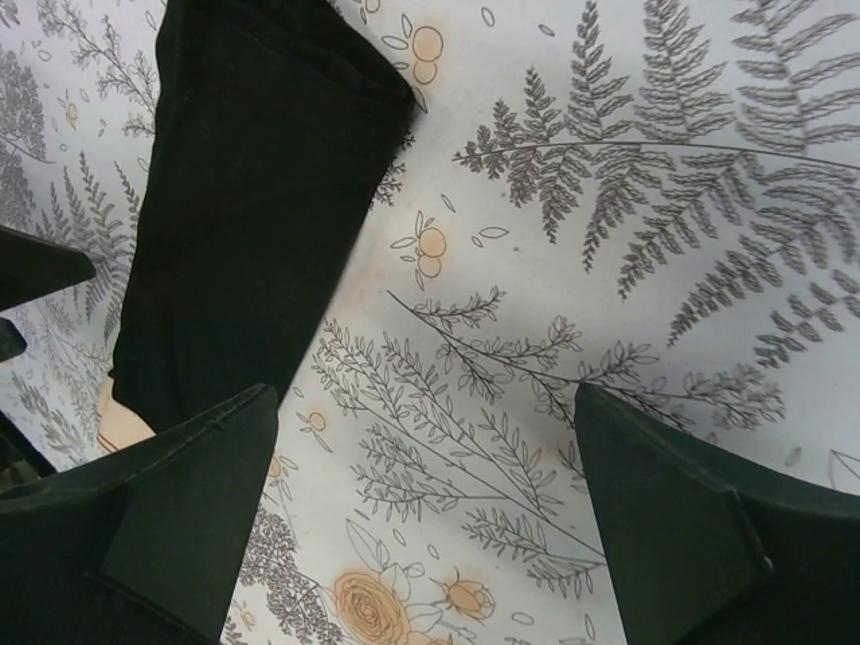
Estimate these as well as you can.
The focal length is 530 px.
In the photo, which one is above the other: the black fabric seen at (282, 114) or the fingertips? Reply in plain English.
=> In the photo, the black fabric seen at (282, 114) is above the fingertips.
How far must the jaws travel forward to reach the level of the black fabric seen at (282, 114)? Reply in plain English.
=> To be level with the black fabric seen at (282, 114), the gripper must still advance 7.3 centimetres.
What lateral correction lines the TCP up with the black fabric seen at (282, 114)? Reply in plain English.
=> Centering the tool tip on the black fabric seen at (282, 114) calls for a sideways translation of 4.5 centimetres left.
